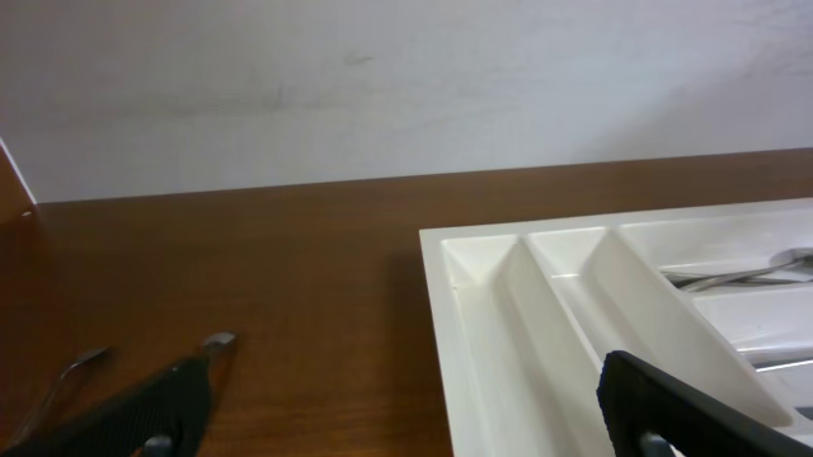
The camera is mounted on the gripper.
Operator: Left or right of the gripper: the utensil at pixel (727, 277)? Return JSON.
Robot: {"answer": "right"}
Operator: In the approach direction, what's the distance between the fingertips and the utensil at pixel (727, 277), in mm? Return JSON.
Robot: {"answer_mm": 241}
